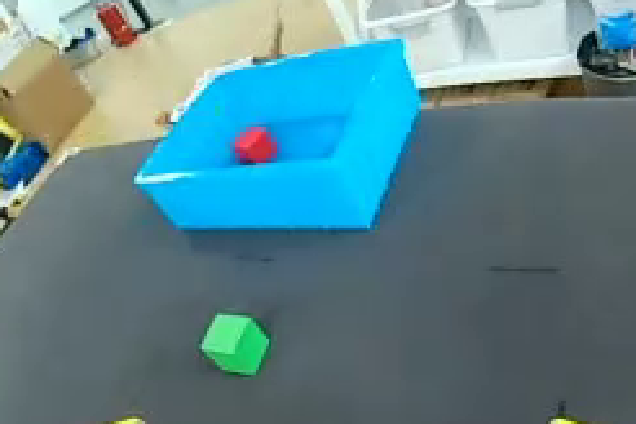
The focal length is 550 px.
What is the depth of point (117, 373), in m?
0.415
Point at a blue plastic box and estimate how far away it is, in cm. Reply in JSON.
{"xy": [334, 179], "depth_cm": 38.3}
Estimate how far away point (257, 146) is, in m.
0.512
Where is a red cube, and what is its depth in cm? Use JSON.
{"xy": [254, 146], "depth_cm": 51.1}
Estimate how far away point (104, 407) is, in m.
0.394
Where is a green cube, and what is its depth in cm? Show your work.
Pixel: (236, 345)
Opposite edges: (207, 330), (265, 359)
Apparent span = √((265 − 207)² + (359 − 330)²) = 65 px
Physical span ≈ 4.4 cm
Depth = focal length × physical span ÷ apparent span = 550 × 4.4 ÷ 65 = 37.2 cm
